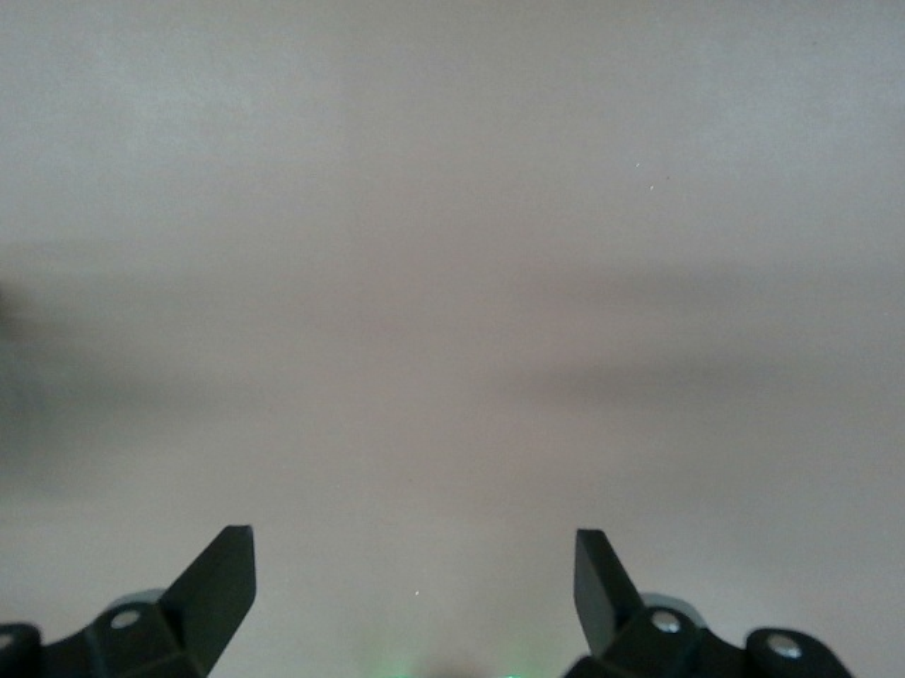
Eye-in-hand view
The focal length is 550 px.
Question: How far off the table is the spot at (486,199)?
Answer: 0.000 metres

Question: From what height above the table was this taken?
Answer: 0.493 metres

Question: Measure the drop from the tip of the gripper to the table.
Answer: 0.354 metres

